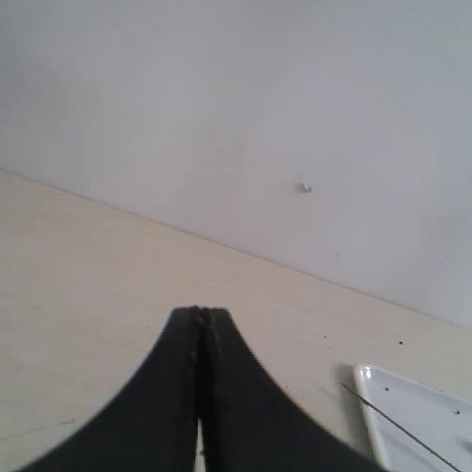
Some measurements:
Quick check: fingertips to the skewer @ (397, 425), along the approach axis, how far? (Unit: mm) Reply in plain English.
Depth-wise, along the approach, the skewer @ (397, 425) lies in front of the fingers by 273 millimeters.
Tell me the sideways distance I'd have to cover to line up with the skewer @ (397, 425). (Unit: mm) Reply in plain English.
The TCP must translate sideways to align with the skewer @ (397, 425), by 192 millimeters right.
